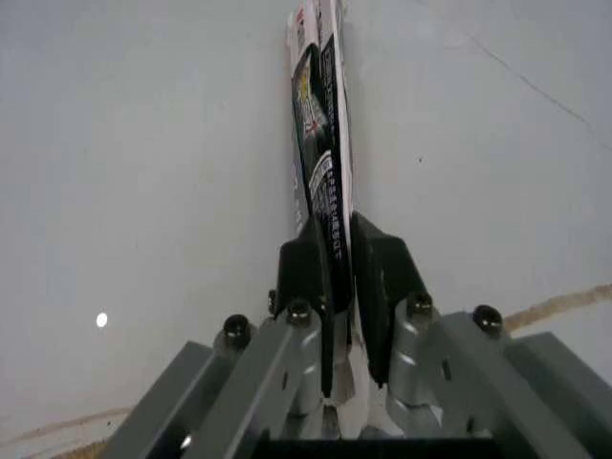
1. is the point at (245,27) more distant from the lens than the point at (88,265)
yep
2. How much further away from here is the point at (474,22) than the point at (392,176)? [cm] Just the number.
4.6
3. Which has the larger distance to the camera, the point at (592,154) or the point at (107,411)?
point at (592,154)
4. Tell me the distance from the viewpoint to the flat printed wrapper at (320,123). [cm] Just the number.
13.8
